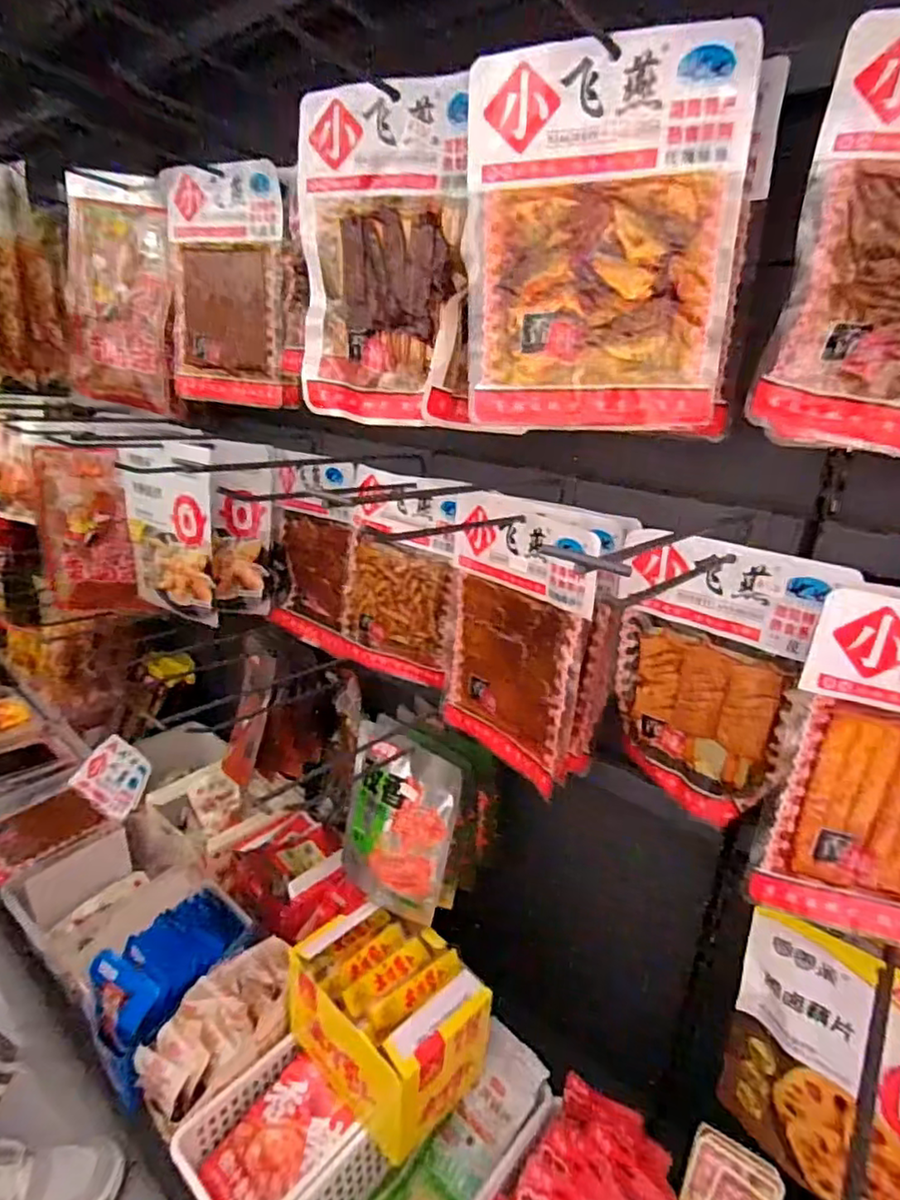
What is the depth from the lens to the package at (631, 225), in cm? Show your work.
Opposite edges: (623, 30), (623, 430)
Real span across the view ≈ 26.2 cm
Span in pixels = 430 - 30 = 400 px
Focal length ≈ 620 px
Distance = focal length * real span / span in pixels = 620 * 26.2 / 400 = 40.6 cm
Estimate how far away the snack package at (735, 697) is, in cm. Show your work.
Opposite edges: (810, 559), (696, 817)
Real span across the view ≈ 23.4 cm
Span in pixels = sqrt((810 - 696)^2 + (817 - 559)^2) = 282 px
Distance = focal length * real span / span in pixels = 620 * 23.4 / 282 = 51.4 cm
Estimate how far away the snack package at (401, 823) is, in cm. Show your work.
Opposite edges: (414, 740), (391, 912)
Real span across the view ≈ 19.4 cm
Span in pixels = sqrt((414 - 391)^2 + (912 - 740)^2) = 174 px
Distance = focal length * real span / span in pixels = 620 * 19.4 / 174 = 69.1 cm
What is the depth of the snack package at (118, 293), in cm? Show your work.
Opposite edges: (115, 172), (120, 404)
Real span across the view ≈ 29.8 cm
Span in pixels = sqrt((120 - 115)^2 + (404 - 172)^2) = 232 px
Distance = focal length * real span / span in pixels = 620 * 29.8 / 232 = 79.6 cm
